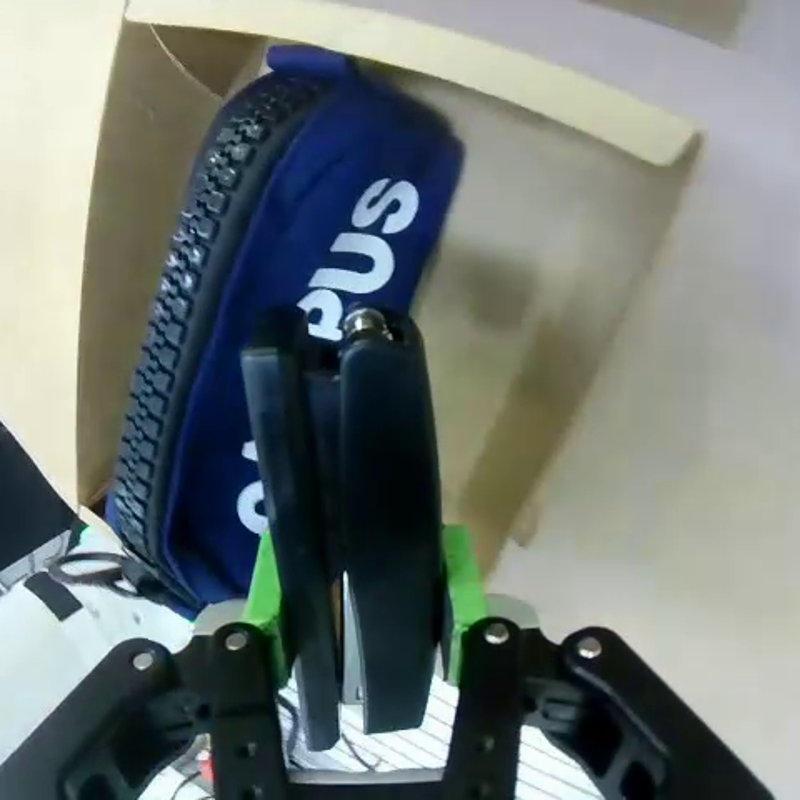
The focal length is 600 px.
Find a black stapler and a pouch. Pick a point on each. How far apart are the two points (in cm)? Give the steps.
Black stapler: at (360, 484), depth ≈ 11.2 cm
Pouch: at (304, 250), depth ≈ 18.6 cm
Offset in the image plane ≈ 6.7 cm
Depth offset = 18.6 - 11.2 = 7.4 cm
Distance = √(offset in the image plane² + depth offset²) = √(6.7² + 7.4²) = 10.0 cm
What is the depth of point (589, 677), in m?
0.089
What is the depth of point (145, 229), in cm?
23.3
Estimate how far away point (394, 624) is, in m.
0.126
